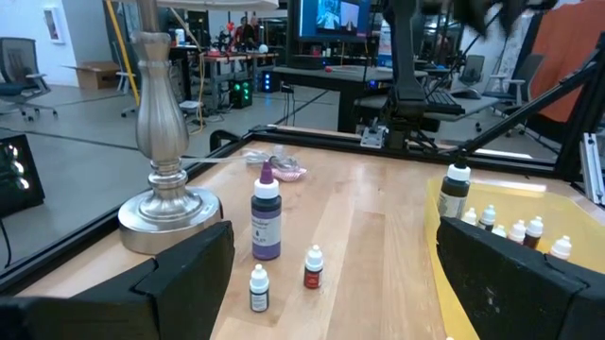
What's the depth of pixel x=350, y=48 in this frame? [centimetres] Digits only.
148.4
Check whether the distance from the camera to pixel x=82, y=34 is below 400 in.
yes
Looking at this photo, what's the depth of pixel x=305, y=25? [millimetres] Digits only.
1197
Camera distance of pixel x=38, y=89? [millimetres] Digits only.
3621
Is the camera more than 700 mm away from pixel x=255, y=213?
no
